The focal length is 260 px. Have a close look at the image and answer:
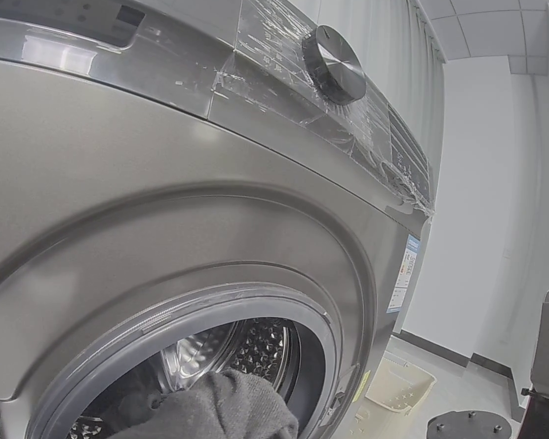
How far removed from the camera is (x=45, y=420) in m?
0.079

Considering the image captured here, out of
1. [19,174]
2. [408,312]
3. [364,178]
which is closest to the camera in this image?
[19,174]

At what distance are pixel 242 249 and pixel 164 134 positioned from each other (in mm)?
87

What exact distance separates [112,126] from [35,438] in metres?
0.184

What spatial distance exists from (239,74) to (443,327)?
2590mm

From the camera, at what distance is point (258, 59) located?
0.434 feet

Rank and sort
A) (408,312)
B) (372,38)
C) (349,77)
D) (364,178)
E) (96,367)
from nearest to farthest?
(96,367), (349,77), (364,178), (372,38), (408,312)

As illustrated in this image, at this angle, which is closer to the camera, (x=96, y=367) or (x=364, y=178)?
(x=96, y=367)

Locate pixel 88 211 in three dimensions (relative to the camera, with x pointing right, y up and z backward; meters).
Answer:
(-0.080, 0.006, -0.093)

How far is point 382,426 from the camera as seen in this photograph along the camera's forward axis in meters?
0.481

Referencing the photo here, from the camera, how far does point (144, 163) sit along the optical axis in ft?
0.352

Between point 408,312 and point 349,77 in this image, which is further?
point 408,312

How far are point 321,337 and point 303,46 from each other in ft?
0.805

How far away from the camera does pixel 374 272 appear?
11.03 inches

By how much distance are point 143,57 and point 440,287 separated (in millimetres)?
2570

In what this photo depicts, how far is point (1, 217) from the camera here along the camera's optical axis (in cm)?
6.8

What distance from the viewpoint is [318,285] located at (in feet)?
0.751

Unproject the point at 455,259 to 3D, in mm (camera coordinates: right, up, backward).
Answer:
(1583, -300, -2015)

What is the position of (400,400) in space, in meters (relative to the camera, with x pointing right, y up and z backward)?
(0.475, -0.617, -0.742)

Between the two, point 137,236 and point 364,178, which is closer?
point 137,236

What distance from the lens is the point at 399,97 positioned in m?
1.515

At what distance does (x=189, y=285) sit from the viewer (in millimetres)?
142
